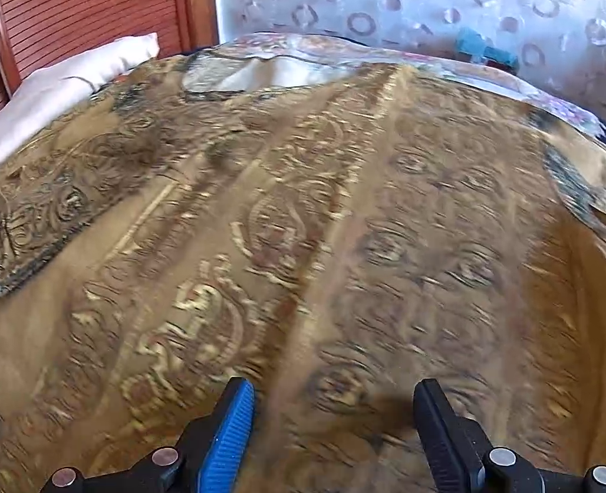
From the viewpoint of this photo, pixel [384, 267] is 149 mm away.
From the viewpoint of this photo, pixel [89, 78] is 364 mm away.
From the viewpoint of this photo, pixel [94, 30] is 811 mm away.
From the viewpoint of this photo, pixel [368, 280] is 144 mm away.
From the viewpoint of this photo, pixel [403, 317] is 131 mm away.
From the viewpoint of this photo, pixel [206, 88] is 304 mm away.
